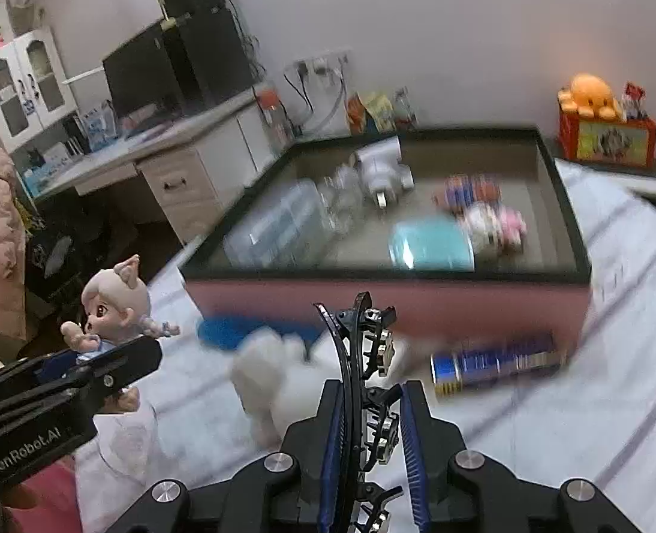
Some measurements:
So is pixel (600, 294) further from the camera than 40 centimetres, would you say? nope
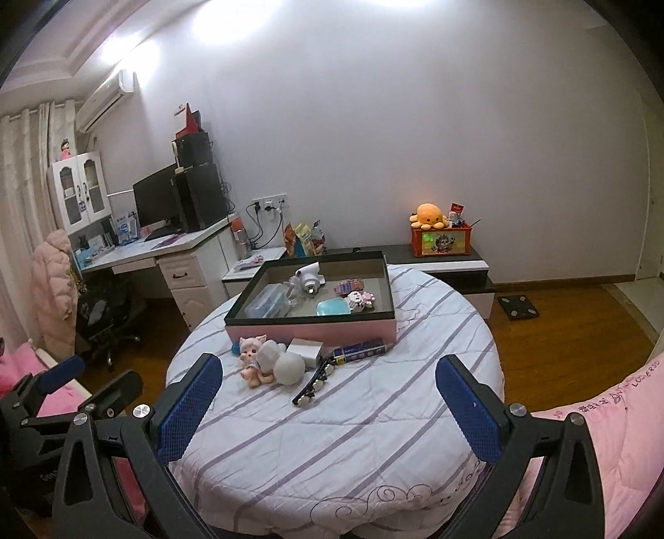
So is pixel (241, 496) further from the camera than 8 centimetres, would you say? yep
